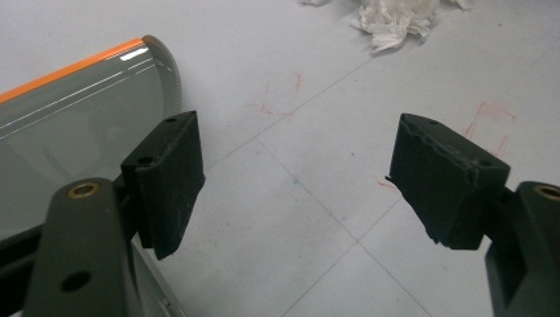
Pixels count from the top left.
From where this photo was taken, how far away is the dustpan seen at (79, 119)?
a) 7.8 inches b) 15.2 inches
a) 7.8 inches
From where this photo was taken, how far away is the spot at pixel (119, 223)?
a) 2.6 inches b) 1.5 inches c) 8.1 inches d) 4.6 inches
a) 2.6 inches
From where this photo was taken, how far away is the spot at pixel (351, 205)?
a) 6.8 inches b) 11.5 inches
a) 6.8 inches
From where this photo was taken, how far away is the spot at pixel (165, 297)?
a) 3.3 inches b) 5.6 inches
b) 5.6 inches
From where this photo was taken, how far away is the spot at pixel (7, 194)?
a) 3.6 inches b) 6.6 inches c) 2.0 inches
b) 6.6 inches
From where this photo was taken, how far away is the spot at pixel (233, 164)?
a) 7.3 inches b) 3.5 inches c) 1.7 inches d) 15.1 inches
a) 7.3 inches
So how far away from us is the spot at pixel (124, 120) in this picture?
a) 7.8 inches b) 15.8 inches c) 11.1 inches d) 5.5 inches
a) 7.8 inches
